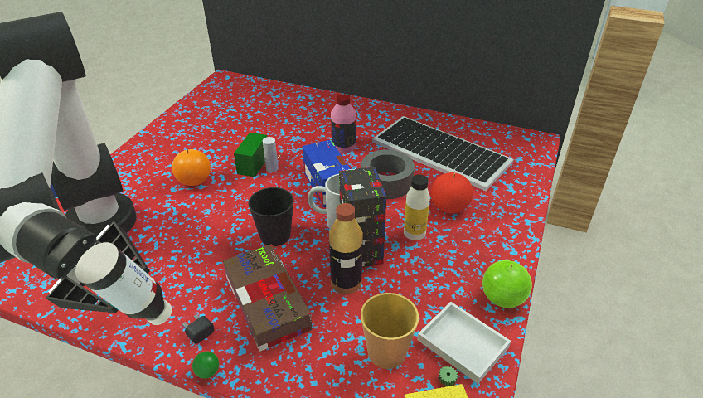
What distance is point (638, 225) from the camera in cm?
238.7

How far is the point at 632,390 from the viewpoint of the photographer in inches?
70.14

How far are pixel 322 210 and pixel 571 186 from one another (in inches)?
59.46

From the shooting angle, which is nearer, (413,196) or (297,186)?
(413,196)

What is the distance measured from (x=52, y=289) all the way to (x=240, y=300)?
313mm

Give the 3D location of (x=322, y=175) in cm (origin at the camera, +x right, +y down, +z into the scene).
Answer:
(-5.9, -4.7, 108.8)

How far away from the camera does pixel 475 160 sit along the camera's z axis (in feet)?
4.014

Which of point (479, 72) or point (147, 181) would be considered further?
point (479, 72)

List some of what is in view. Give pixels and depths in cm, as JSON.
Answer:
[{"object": "tray", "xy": [464, 342], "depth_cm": 86.9}, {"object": "bottle", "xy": [123, 283], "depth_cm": 56.6}, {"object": "block", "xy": [250, 155], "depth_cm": 117.0}]

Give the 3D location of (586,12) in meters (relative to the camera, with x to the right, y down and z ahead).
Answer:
(0.492, -0.390, 1.146)

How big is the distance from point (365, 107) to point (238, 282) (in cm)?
68.4

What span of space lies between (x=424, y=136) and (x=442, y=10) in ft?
0.950

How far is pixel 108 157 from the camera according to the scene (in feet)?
3.241

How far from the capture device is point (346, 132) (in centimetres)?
124.0

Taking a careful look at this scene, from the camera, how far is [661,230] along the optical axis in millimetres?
2362

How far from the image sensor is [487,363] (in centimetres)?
83.8

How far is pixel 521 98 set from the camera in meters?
1.313

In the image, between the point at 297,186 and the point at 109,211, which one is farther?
the point at 297,186
